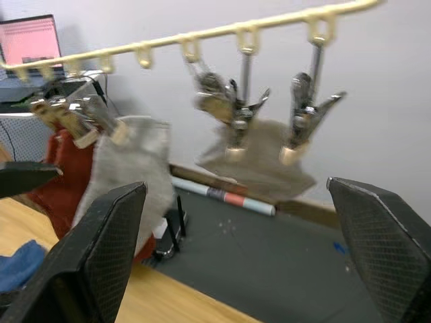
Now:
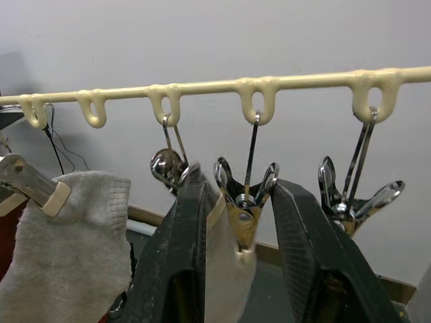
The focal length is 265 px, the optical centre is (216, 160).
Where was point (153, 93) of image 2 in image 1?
[181, 39]
